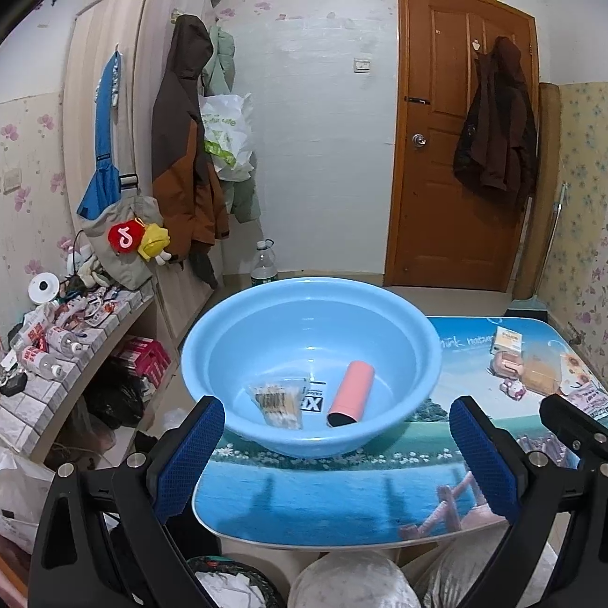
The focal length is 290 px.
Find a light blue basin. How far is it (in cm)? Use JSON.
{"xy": [312, 300], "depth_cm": 38.2}
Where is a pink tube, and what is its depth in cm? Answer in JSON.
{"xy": [351, 393], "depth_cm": 29.5}
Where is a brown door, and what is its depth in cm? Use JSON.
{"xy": [430, 187], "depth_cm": 142.0}
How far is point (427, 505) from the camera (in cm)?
21.4
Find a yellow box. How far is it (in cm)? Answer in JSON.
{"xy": [507, 340], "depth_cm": 39.8}
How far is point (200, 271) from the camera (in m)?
1.23
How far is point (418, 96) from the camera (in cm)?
113.0
